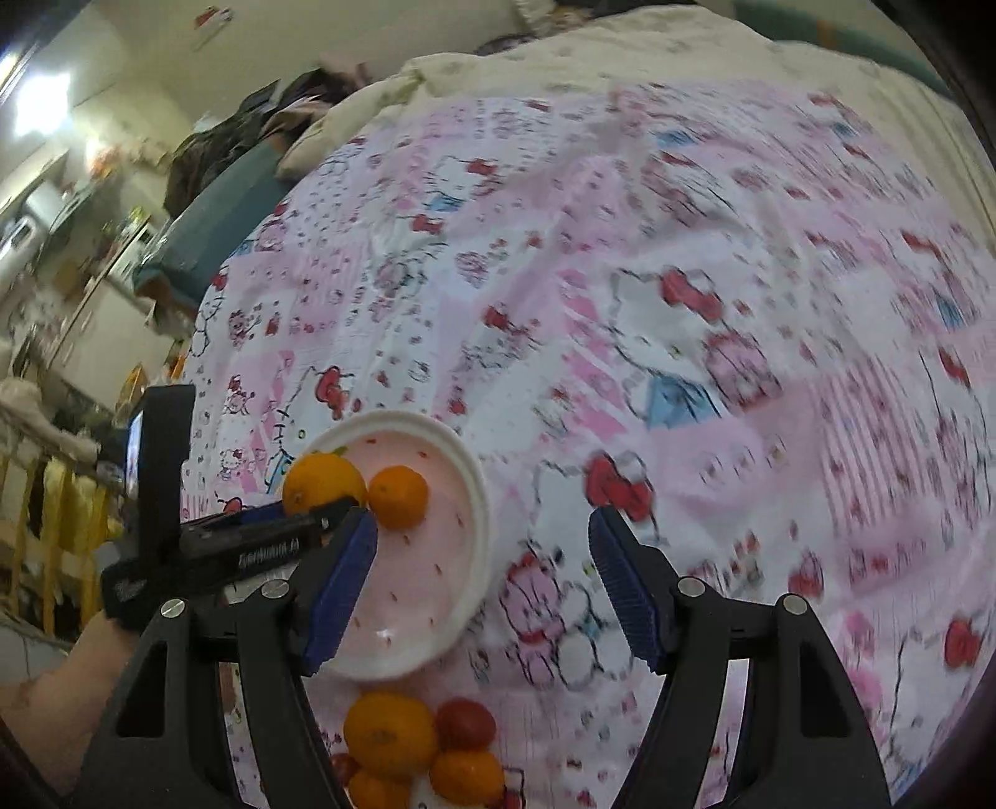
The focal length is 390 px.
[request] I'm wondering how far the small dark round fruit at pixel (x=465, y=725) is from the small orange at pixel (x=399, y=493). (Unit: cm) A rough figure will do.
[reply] Close to 16 cm.
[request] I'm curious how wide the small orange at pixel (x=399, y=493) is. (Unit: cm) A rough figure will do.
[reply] 4 cm
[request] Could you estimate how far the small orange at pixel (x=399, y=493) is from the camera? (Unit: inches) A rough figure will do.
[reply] That's 10 in.
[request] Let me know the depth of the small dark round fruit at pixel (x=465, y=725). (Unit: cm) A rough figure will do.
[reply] It's about 17 cm away.
